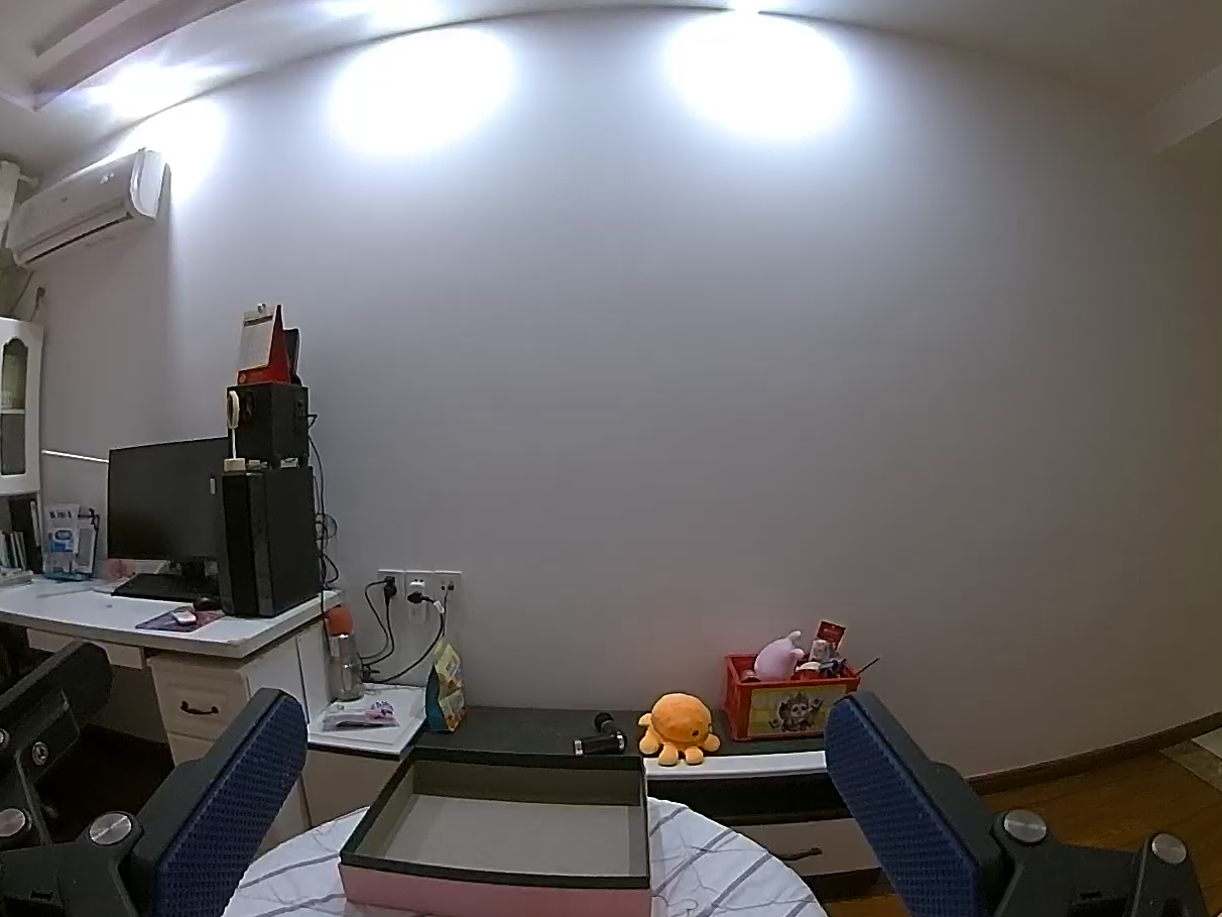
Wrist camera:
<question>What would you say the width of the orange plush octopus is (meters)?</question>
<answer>0.16 meters</answer>
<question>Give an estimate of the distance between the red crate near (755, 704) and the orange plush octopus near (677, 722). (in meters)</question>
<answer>0.22 meters</answer>
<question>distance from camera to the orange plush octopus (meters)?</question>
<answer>1.35 meters</answer>
